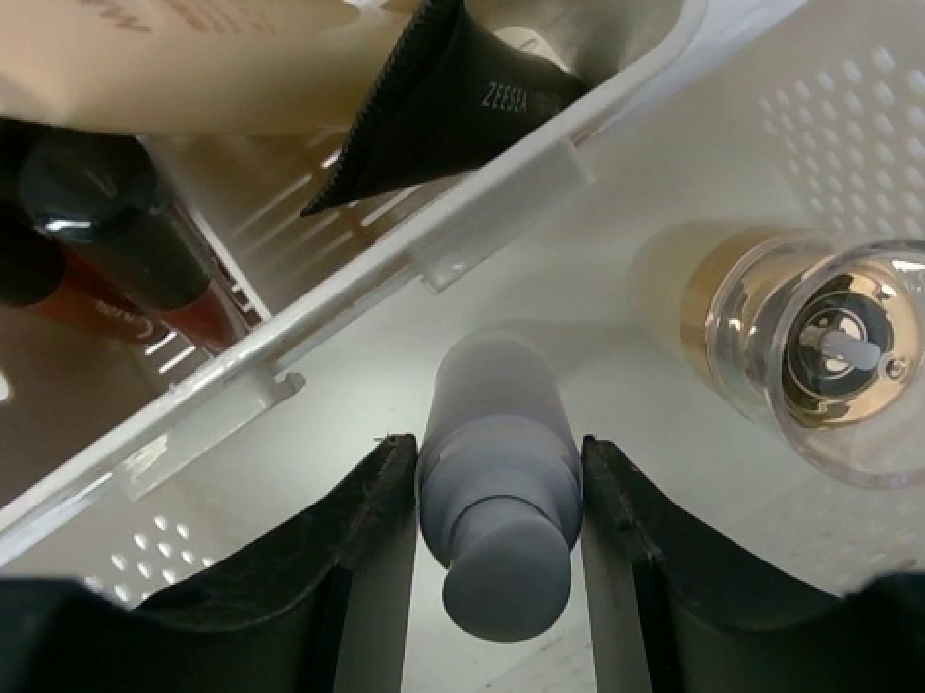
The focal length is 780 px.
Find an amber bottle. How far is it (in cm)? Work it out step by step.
Pixel: (839, 340)
Edges: (808, 462), (835, 229)
Span in pixels = sqrt((835 - 808)**2 + (462 - 229)**2) = 235 px
Real span ~ 3.4 cm
Distance from the camera = focal length * real span / span in pixels = 780 * 3.4 / 235 = 11.3 cm
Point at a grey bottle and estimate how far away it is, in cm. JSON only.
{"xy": [501, 556], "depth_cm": 10.8}
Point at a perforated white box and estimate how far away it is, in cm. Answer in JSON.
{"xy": [859, 97], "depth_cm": 14.7}
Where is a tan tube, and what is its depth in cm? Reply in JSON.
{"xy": [134, 16], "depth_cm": 7.4}
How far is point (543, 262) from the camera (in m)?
0.216
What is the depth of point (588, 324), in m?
0.219
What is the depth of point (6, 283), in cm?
10.5
